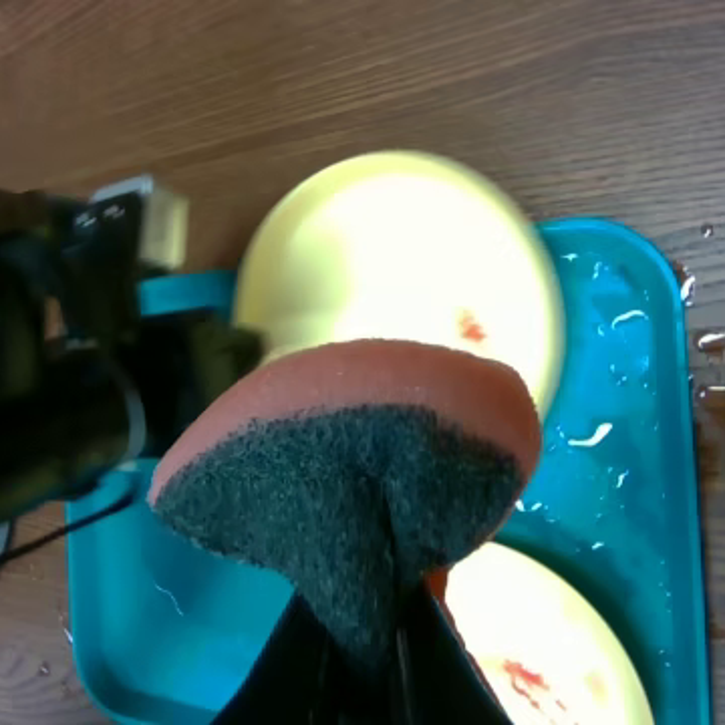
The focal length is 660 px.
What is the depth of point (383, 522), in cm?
8.1
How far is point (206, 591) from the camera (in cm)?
43.5
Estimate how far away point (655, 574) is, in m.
0.312
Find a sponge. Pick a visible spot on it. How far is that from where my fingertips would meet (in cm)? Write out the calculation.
Where the fingertips would meet: at (359, 599), depth ≈ 9.5 cm
Sponge: at (347, 472), depth ≈ 8.0 cm
Forward = object depth - fingertip depth = 8.0 - 9.5 = -1.5 cm
Right of the fingertips ≈ -0.1 cm
Down from the fingertips ≈ -2.1 cm
Distance = sqrt(forward^2 + right^2 + down^2) = sqrt((-1.5)^2 + (-0.1)^2 + (-2.1)^2) = 2.6 cm
